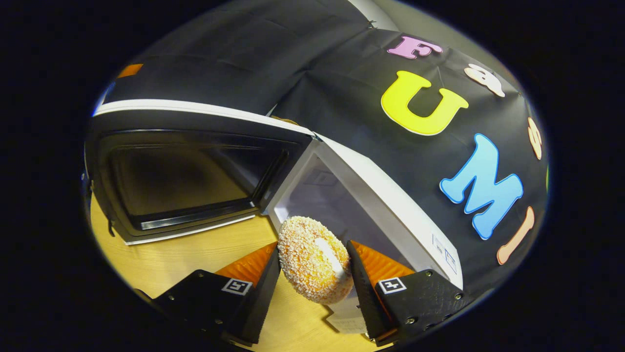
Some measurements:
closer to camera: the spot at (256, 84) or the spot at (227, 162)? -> The spot at (227, 162) is nearer the lens.
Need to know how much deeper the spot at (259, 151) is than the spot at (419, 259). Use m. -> 0.094 metres behind.
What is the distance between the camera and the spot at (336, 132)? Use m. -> It's roughly 0.681 metres from the lens.
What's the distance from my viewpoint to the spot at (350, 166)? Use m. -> That's 0.215 metres.
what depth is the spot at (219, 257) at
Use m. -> The camera is 0.210 metres from the spot at (219, 257).
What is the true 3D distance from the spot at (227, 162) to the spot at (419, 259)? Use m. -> 0.273 metres or so.
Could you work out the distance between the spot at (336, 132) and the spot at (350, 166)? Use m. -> Around 0.519 metres, point to point.
